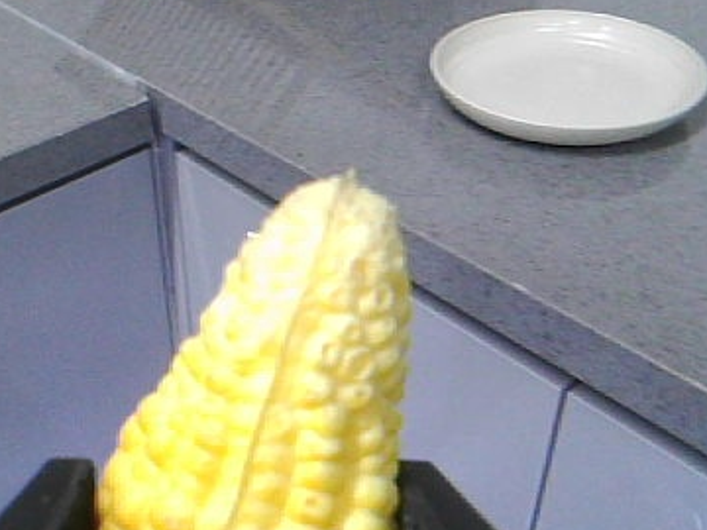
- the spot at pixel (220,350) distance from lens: 99mm
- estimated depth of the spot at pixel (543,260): 623mm
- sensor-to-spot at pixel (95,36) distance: 892mm
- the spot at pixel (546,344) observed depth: 614mm
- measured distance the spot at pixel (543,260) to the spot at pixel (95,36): 496mm
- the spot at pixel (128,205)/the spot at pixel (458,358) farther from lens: The spot at pixel (128,205)
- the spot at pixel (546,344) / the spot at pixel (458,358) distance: 86mm
